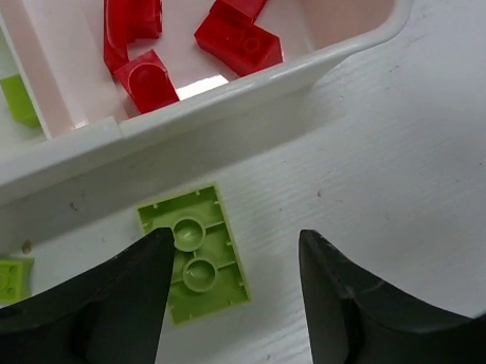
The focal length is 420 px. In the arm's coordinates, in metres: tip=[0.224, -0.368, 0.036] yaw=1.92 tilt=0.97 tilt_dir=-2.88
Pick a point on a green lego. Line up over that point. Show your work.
Green lego: pixel (209, 285)
Spot straight below the gripper: (240, 237)
Gap right in the image ≈ -0.012 m
Gap up in the image ≈ -0.018 m
Image right, in the arm's axes = (cos(yaw), sin(yaw)) = (cos(1.92), sin(1.92)) = (-0.342, 0.940)
Image up, in the arm's axes = (-sin(yaw), cos(yaw)) = (-0.940, -0.342)
Move = gap right × image right + gap up × image up = -0.012 × (-0.342, 0.940) + (-0.018) × (-0.940, -0.342) = (0.021, -0.005) m
New position = tip + move = (0.224, -0.368) + (0.021, -0.005) = (0.245, -0.373) m
Length of the move = √(0.021² + (-0.005)²) = 0.022 m
Lined up before the move (within 0.02 m)? 0.022 ≥ 0.02, so no
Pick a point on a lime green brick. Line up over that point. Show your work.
Lime green brick: pixel (2, 281)
Spot straight below the gripper: (240, 237)
Gap right in the image ≈ -0.090 m
Gap up in the image ≈ -0.017 m
Image right, in the arm's axes = (cos(yaw), sin(yaw)) = (cos(1.92), sin(1.92)) = (-0.342, 0.940)
Image up, in the arm's axes = (-sin(yaw), cos(yaw)) = (-0.940, -0.342)
Move = gap right × image right + gap up × image up = -0.090 × (-0.342, 0.940) + (-0.017) × (-0.940, -0.342) = (0.047, -0.079) m
New position = tip + move = (0.224, -0.368) + (0.047, -0.079) = (0.271, -0.447) m
Length of the move = √(0.047² + (-0.079)²) = 0.092 m
Lined up before the move (within 0.02 m)? 0.092 ≥ 0.02, so no
